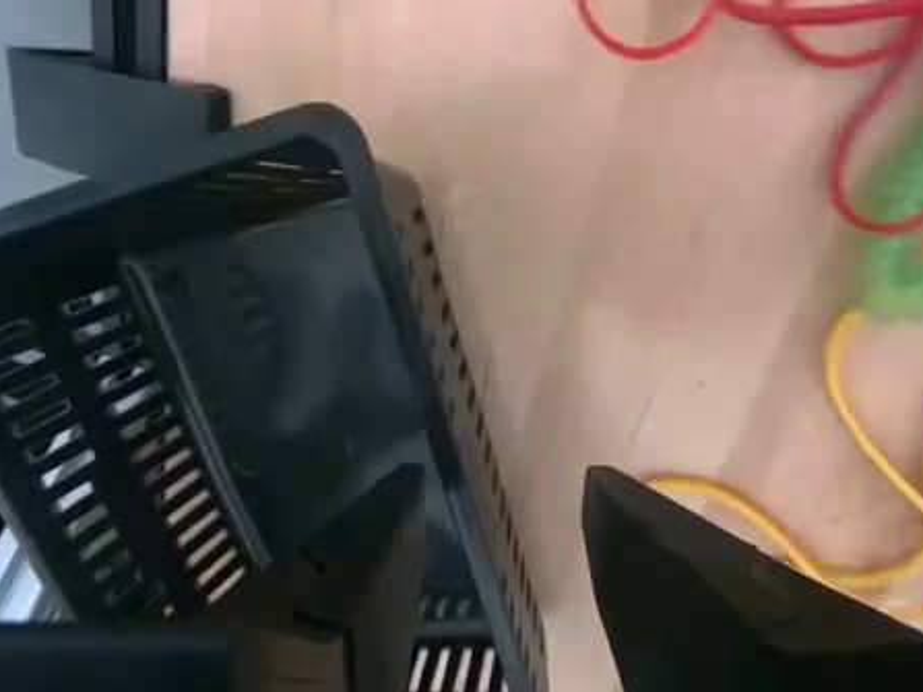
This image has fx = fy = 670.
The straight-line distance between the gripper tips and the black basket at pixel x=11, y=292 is 12.8 cm.
